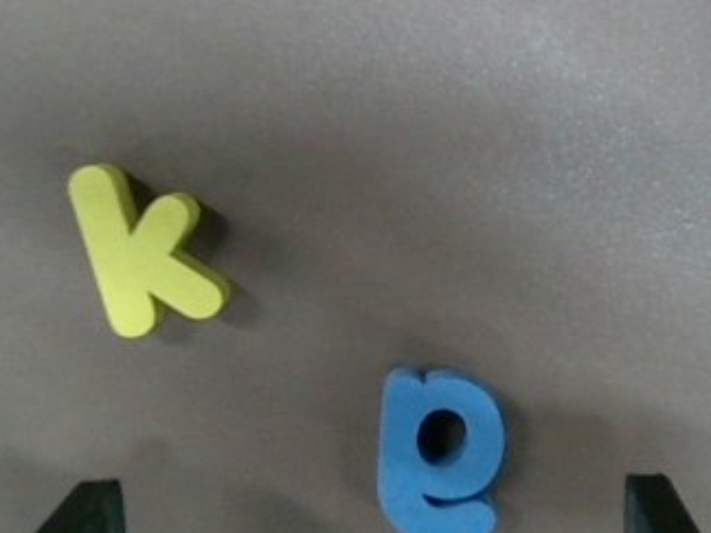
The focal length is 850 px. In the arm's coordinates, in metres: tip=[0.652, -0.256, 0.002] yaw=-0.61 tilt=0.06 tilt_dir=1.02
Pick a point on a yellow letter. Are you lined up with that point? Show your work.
Yellow letter: at (143, 246)
Where the gripper would land: (376, 490)
Gap right in the image ≈ -0.043 m
Gap up in the image ≈ 0.048 m
Image right, in the arm's axes = (cos(yaw), sin(yaw)) = (cos(-0.61), sin(-0.61)) = (0.820, -0.573)
Image up, in the arm's axes = (-sin(yaw), cos(yaw)) = (0.573, 0.820)
Move = gap right × image right + gap up × image up = -0.043 × (0.820, -0.573) + 0.048 × (0.573, 0.820) = (-0.008, 0.064) m
Goal = tip + move = (0.652, -0.256) + (-0.008, 0.064) = (0.644, -0.192) m
Distance to move = √((-0.008)² + 0.064²) = 0.064 m
Lined up (within 0.02 m)? 0.064 ≥ 0.02, so no
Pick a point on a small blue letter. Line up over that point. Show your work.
Small blue letter: at (439, 455)
Where the gripper would land: (376, 490)
Gap right in the image ≈ 0.012 m
Gap up in the image ≈ 0.005 m
Image right, in the arm's axes = (cos(yaw), sin(yaw)) = (cos(-0.61), sin(-0.61)) = (0.820, -0.573)
Image up, in the arm's axes = (-sin(yaw), cos(yaw)) = (0.573, 0.820)
Move = gap right × image right + gap up × image up = 0.012 × (0.820, -0.573) + 0.005 × (0.573, 0.820) = (0.013, -0.003) m
Goal = tip + move = (0.652, -0.256) + (0.013, -0.003) = (0.665, -0.259) m
Distance to move = √(0.013² + (-0.003)²) = 0.013 m
Already lined up (within 0.02 m)? 0.013 < 0.02, so yes
